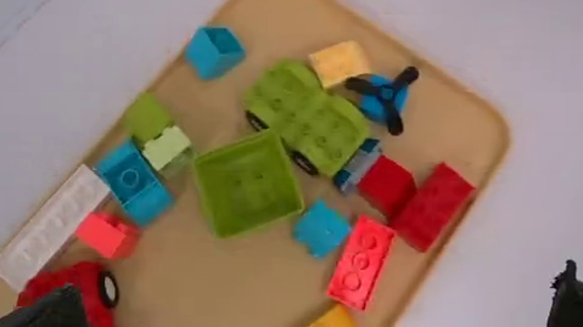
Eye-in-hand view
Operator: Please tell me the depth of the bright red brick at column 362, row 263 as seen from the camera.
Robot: Somewhere near 352 millimeters.
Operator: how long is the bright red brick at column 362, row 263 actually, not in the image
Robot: Around 64 millimeters long.
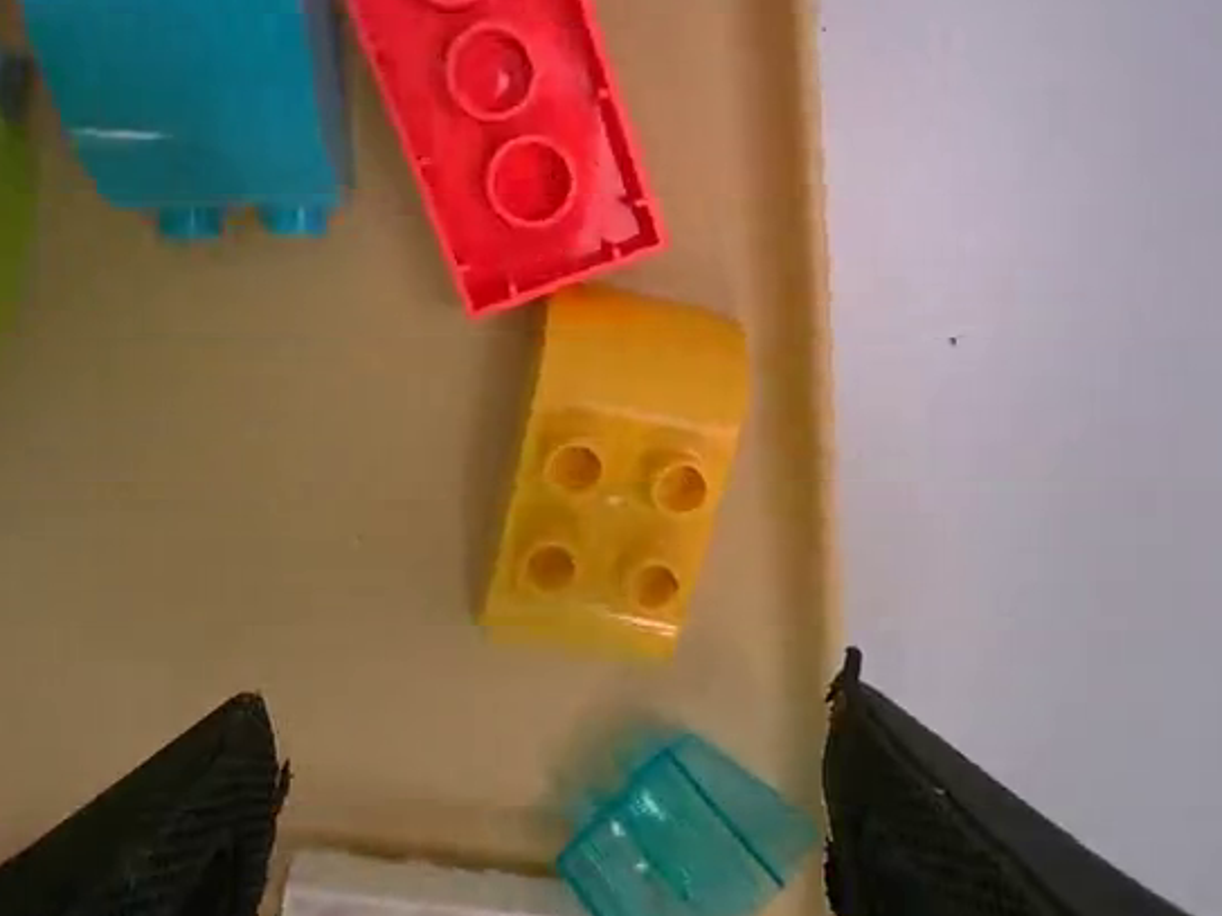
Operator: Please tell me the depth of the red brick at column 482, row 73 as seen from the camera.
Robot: Somewhere near 122 millimeters.
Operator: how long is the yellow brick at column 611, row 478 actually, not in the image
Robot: Around 57 millimeters long.
